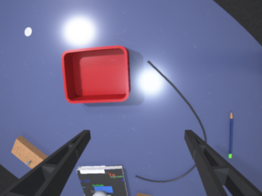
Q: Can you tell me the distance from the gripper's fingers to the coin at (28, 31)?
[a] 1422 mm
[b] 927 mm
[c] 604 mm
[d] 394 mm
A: [d]
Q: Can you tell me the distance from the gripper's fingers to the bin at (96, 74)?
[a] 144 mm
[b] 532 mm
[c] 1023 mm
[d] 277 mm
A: [d]
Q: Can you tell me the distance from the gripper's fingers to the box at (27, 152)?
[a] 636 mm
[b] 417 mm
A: [b]
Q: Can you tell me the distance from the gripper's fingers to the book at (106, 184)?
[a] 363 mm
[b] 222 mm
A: [a]
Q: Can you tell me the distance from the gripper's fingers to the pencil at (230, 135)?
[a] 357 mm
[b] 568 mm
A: [a]
